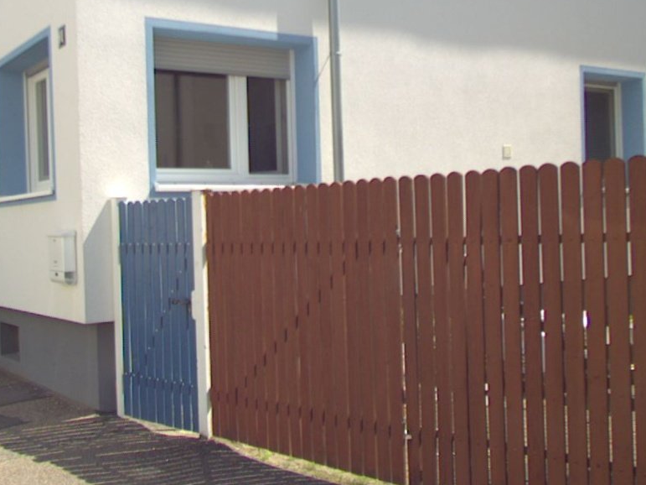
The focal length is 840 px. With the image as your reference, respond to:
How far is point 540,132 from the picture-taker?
9.45m

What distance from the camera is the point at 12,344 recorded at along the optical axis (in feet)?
28.5

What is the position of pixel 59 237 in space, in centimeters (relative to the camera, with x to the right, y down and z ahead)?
(-207, -3, 637)

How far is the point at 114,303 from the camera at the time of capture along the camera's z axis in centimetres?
640

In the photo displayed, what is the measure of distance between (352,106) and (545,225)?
4.23 metres

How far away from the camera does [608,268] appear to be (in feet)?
12.2

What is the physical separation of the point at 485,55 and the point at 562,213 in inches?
214

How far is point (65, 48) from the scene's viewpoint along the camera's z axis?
6338 millimetres

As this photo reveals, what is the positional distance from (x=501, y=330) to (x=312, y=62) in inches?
166

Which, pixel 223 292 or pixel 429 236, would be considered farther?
pixel 223 292

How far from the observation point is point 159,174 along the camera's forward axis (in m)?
6.66

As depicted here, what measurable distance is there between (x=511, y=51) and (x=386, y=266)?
543cm

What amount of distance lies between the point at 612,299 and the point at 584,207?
40 cm

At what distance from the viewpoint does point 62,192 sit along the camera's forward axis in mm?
6560

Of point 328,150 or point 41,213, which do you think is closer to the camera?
point 41,213

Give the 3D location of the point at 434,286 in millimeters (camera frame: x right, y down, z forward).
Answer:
(551, 217, 4302)

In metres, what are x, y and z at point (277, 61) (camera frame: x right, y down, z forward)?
(-0.43, -1.62, 7.69)

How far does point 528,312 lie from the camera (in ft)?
13.1

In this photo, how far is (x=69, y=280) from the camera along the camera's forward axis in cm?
652

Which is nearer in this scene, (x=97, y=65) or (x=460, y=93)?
(x=97, y=65)

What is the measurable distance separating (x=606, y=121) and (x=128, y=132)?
676 centimetres

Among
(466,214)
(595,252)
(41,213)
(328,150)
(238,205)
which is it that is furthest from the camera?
(328,150)

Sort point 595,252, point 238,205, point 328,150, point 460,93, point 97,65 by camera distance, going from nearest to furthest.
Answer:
point 595,252 < point 238,205 < point 97,65 < point 328,150 < point 460,93
